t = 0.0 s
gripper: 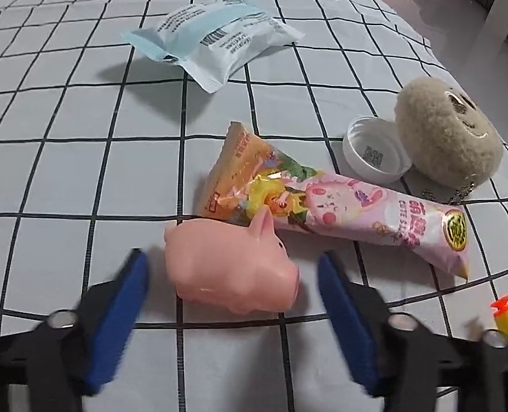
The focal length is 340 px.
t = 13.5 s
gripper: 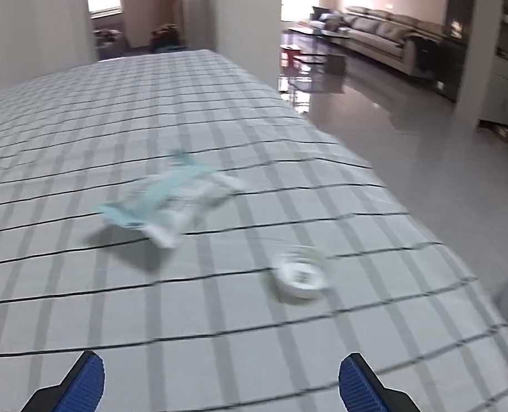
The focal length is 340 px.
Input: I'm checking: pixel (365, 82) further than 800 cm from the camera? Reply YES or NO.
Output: NO
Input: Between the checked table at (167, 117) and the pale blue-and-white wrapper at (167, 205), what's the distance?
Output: Estimated: 26.2 cm.
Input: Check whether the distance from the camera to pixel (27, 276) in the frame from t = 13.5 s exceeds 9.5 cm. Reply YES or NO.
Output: YES
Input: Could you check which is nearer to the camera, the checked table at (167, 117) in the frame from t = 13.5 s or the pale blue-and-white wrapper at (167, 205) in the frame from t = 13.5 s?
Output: The pale blue-and-white wrapper is closer.
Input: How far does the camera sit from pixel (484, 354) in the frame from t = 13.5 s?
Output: Maybe 17.6 cm.
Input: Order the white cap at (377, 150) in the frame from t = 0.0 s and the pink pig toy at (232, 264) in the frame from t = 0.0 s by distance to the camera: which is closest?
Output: The pink pig toy, it seems.
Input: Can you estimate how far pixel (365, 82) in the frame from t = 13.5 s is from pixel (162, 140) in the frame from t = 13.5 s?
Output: Looks like 373.7 cm.
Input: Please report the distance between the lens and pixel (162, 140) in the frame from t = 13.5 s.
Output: I'd say 39.6 cm.
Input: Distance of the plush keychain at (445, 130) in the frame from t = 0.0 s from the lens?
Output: Approximately 13.3 cm.
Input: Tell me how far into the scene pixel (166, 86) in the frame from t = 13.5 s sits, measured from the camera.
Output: 59.9 cm or so.
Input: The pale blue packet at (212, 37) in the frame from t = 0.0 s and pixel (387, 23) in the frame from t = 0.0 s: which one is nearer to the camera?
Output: The pale blue packet at (212, 37) in the frame from t = 0.0 s is closer.
